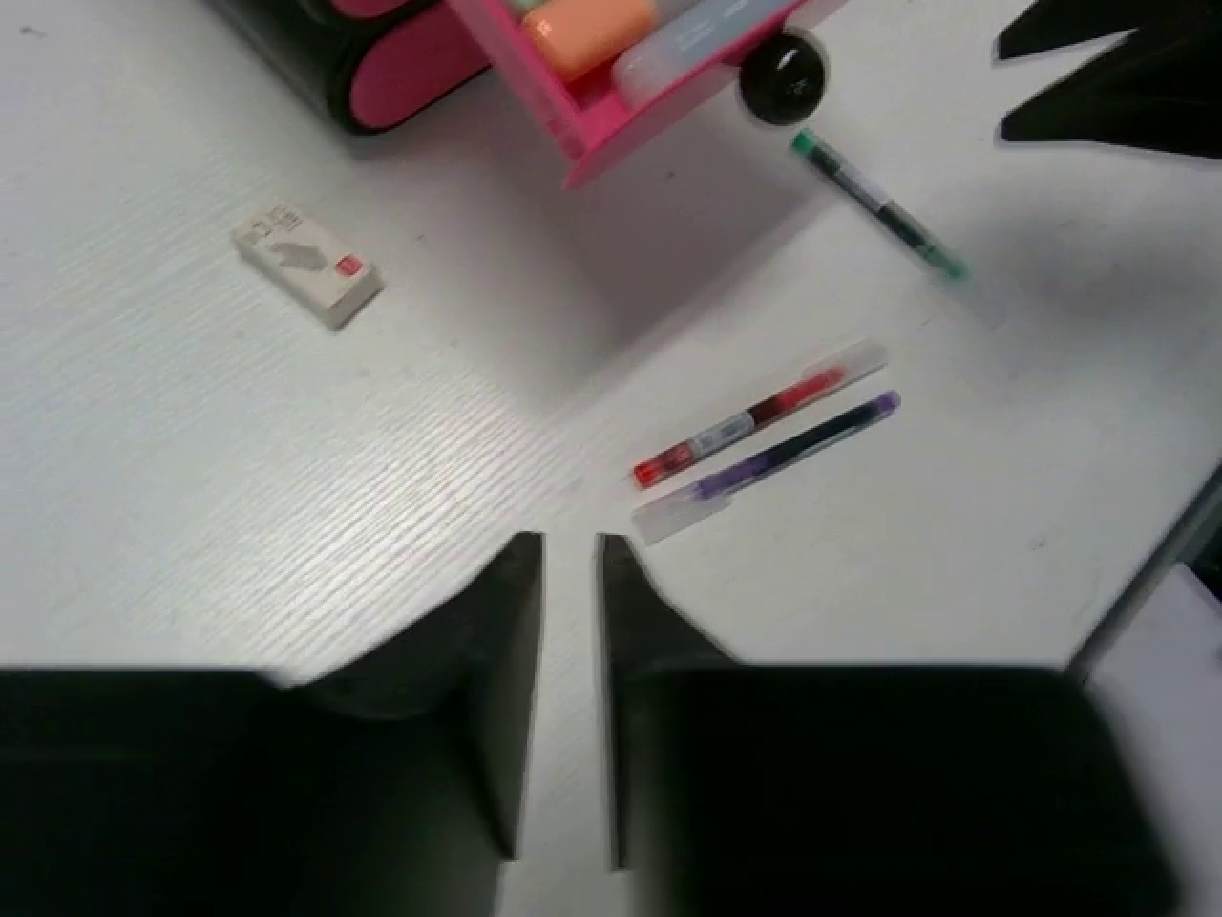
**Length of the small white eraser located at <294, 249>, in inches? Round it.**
2 inches

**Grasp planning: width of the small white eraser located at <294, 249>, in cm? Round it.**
3 centimeters

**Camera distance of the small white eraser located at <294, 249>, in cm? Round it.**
31 centimeters

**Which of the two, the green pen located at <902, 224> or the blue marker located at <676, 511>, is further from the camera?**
the green pen

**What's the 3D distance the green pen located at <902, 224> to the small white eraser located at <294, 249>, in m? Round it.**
0.30 meters

